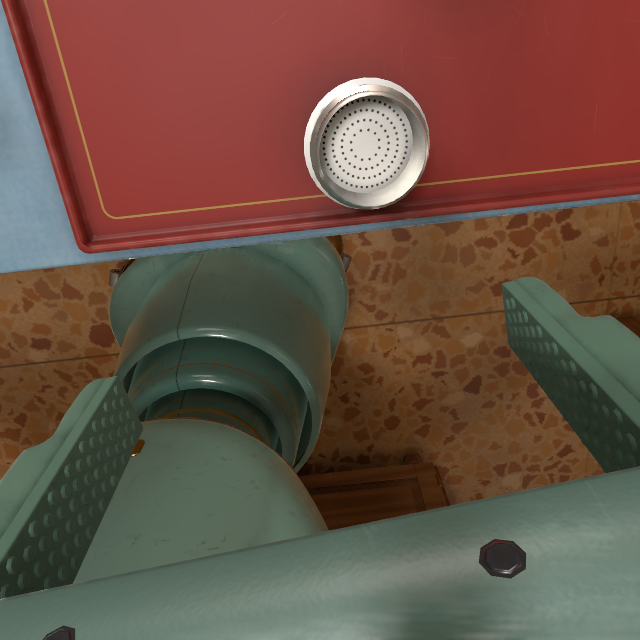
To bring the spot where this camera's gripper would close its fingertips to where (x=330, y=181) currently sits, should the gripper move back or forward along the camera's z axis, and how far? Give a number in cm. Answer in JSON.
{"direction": "forward", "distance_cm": 13.5}

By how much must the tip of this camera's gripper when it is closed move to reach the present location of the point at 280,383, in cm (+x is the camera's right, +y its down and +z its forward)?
(-5.2, 7.6, 57.2)

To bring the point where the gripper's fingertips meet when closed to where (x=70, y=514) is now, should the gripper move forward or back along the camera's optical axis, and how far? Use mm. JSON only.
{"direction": "back", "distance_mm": 36}

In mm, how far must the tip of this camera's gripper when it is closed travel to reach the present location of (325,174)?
161

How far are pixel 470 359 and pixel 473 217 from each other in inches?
40.38

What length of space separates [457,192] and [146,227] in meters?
0.22

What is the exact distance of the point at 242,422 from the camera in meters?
0.66

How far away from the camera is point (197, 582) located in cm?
6.2

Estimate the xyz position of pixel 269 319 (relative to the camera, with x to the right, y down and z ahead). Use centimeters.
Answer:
(-7.3, -0.1, 76.2)

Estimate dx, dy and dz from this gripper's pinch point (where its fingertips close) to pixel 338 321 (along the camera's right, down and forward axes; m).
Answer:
(0.038, -0.009, 0.859)

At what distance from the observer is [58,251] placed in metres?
0.38

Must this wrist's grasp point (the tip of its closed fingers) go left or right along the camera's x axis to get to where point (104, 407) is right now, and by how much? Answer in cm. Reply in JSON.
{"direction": "left", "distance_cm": 5.5}

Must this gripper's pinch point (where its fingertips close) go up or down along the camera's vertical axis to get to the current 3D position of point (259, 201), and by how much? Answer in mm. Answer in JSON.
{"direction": "up", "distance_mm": 93}

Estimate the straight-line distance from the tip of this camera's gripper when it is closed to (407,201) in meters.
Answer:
0.24

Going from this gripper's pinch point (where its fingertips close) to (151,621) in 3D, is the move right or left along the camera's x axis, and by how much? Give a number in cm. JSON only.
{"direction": "left", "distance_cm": 1.7}

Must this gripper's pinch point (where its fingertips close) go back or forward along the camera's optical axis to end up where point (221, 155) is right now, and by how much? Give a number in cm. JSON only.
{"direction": "forward", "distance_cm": 19.7}

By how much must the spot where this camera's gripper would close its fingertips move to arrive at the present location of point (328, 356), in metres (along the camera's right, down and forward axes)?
(0.016, 0.050, 0.726)

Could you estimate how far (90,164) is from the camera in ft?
1.15

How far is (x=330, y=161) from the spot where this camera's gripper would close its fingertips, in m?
0.17

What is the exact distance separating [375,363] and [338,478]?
0.31m
